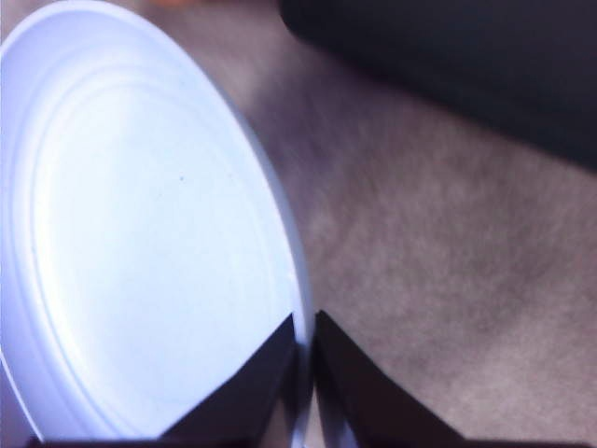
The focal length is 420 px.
**Question:** Nearer to camera: point (341, 188), or the light-blue plate at (141, 253)?
**Answer:** the light-blue plate at (141, 253)

**Question:** Estimate how far point (507, 125) lies from the light-blue plate at (141, 253) in the physical scene. Write numbers in words.
**Answer:** eighteen centimetres

**Question:** Guess how far point (194, 173) is from the lens. Write numbers in words.
**Answer:** fifteen centimetres

**Question:** the depth at point (138, 46)? Write numbers in words.
**Answer:** fifteen centimetres

**Question:** How much distance lies between point (62, 354) and point (341, 188), point to point? Write numbers in words.
**Answer:** seventeen centimetres

